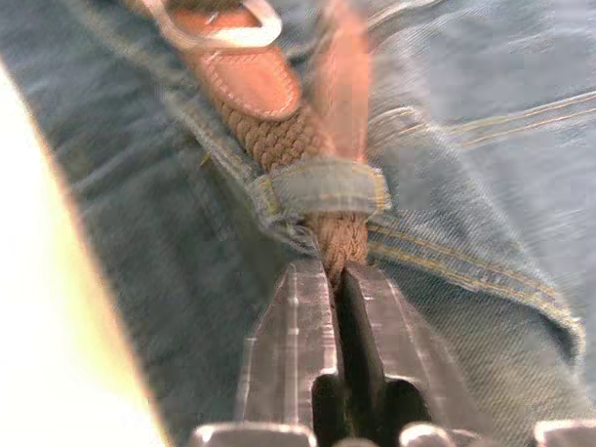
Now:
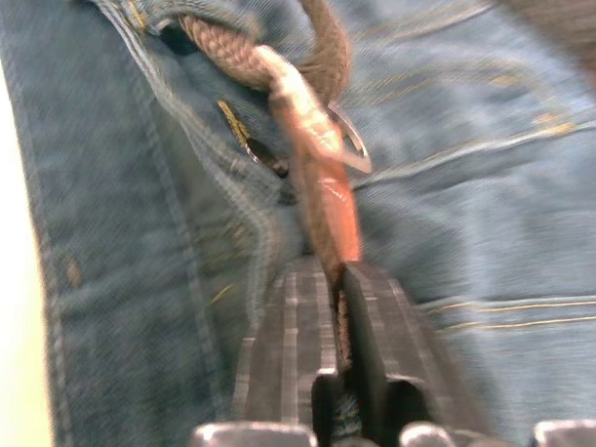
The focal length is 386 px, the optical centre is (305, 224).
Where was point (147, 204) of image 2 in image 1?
[126, 102]
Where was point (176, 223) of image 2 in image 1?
[151, 112]
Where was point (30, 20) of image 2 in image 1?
out of view
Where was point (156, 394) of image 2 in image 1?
[170, 235]
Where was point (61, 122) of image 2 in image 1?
[35, 55]
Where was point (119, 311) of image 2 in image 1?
[124, 183]
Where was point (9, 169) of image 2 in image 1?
[2, 101]
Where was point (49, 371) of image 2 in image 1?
[81, 238]
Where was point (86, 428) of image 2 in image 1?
[121, 268]
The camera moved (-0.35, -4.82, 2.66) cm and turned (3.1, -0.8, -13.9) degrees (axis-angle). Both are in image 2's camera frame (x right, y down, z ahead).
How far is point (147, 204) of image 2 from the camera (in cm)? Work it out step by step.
Same point in image 1: (126, 102)
Lens distortion: small
Without the rotation = (126, 102) rotated by (-3.1, 0.8, 13.9) degrees = (167, 87)
Parallax in y = 87 − 204 = -117 px
Pixels from centre = 87 − 224 = -137 px
Depth = (focal length × move down − pixels from centre × move ahead) ÷ parallax = (386 × (-4.82) − (-137) × 2.66) ÷ (-117) = (-1860.52 − (-364.42)) ÷ (-117) = -1496.1 ÷ (-117) = 12.8 cm
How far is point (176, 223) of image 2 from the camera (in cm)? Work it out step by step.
Same point in image 1: (151, 112)
Lens distortion: small
Without the rotation = (151, 112) rotated by (-3.1, 0.8, 13.9) degrees = (188, 102)
Parallax in y = 102 − 223 = -121 px
Pixels from centre = 102 − 224 = -122 px
Depth = (focal length × move down − pixels from centre × move ahead) ÷ parallax = (386 × (-4.82) − (-122) × 2.66) ÷ (-121) = (-1860.52 − (-324.52)) ÷ (-121) = -1536 ÷ (-121) = 12.7 cm
